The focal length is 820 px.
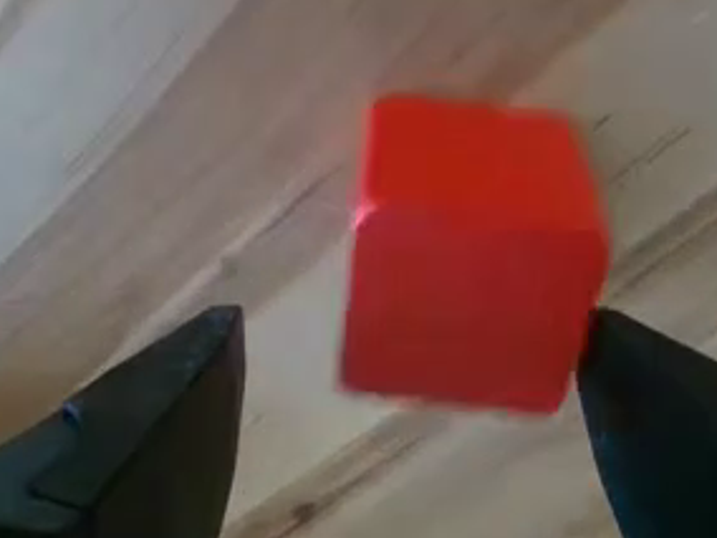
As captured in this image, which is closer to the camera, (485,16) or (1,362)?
(485,16)

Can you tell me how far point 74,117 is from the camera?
0.366 feet

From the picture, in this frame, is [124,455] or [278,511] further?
[278,511]

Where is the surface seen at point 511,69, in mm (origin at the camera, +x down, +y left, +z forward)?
(-25, -19, 103)

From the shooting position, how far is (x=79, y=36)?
0.104 m

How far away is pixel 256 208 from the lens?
0.389ft

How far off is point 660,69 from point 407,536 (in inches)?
3.96

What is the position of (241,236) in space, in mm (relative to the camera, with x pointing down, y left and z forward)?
(-5, 17, 121)

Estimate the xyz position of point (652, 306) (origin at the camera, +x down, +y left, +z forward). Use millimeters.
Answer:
(5, -44, 123)

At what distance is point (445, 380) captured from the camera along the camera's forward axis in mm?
101

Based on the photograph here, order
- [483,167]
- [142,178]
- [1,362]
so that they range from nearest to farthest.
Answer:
[483,167] → [142,178] → [1,362]

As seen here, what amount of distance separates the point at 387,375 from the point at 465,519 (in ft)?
0.217

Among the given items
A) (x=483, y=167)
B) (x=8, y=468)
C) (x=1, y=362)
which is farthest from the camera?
(x=1, y=362)

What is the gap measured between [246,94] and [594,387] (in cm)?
5.8

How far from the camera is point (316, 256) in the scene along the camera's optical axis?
123 mm

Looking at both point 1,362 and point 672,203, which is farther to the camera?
point 1,362

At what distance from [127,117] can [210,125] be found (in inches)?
0.46

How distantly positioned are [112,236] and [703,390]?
84 millimetres

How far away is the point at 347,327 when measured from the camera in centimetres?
9.7

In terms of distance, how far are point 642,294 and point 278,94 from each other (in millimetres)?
61

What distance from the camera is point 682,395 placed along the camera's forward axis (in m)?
0.081

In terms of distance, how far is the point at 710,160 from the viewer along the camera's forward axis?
0.354 feet

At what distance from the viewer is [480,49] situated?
0.101 meters
